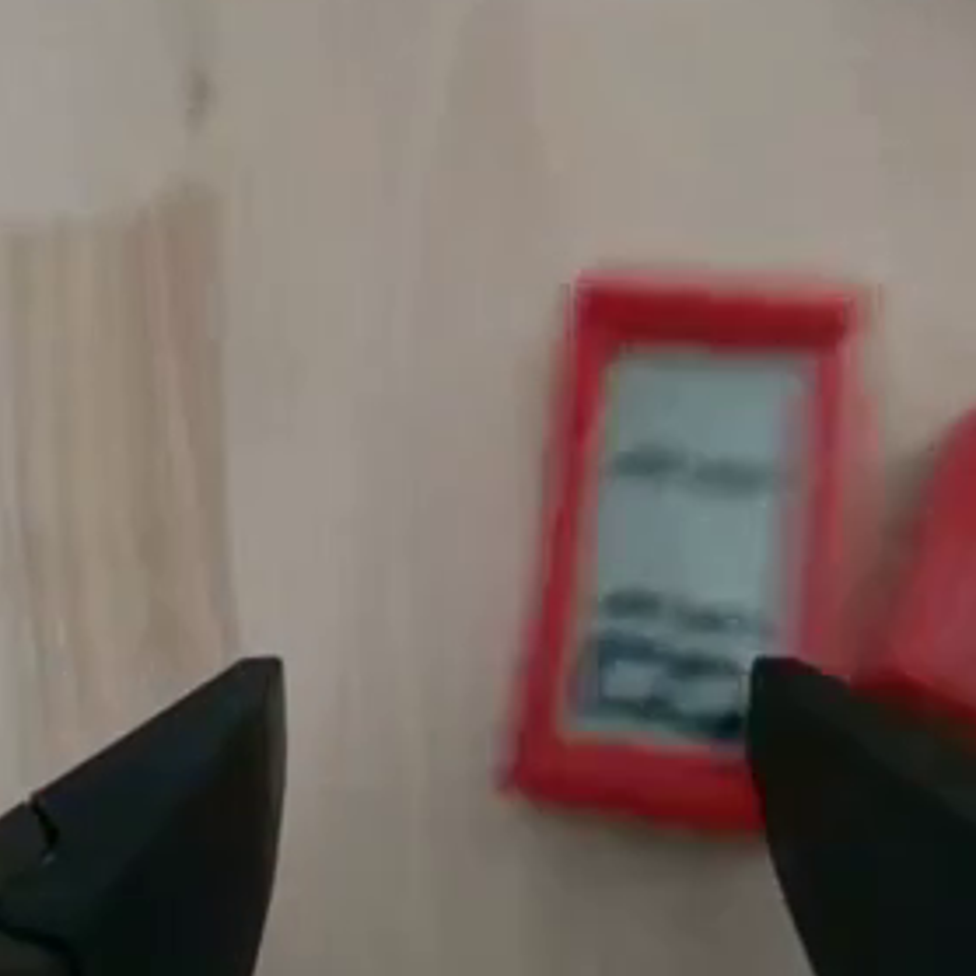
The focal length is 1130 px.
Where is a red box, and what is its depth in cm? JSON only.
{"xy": [690, 508], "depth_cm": 13.1}
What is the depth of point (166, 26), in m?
0.176
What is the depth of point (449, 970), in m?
0.128
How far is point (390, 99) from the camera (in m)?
0.166
